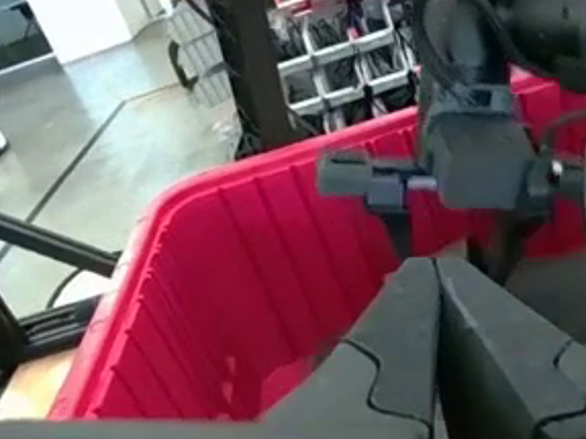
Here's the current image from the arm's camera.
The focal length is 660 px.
Depth estimate for the surface at (x=468, y=164), please. Around 0.357 m.
Compared to the surface at (x=192, y=182), how much farther from the lens is the surface at (x=92, y=113)? 4.522 m farther.
camera to the surface at (x=111, y=125) distance pls I'd estimate 4.670 m.
As seen in the photo, which lies farther from the camera: the surface at (x=544, y=425) or the surface at (x=311, y=109)? The surface at (x=311, y=109) sits farther back.
Could you estimate how far the surface at (x=480, y=131) is from the camera? The depth is 0.371 m.
Can you estimate how far the surface at (x=544, y=425) is from the surface at (x=480, y=131)? I'd say 0.333 m.
If you stretched a string from the surface at (x=311, y=109) straight to the surface at (x=468, y=164), how long would it be? I'd say 2.025 m.
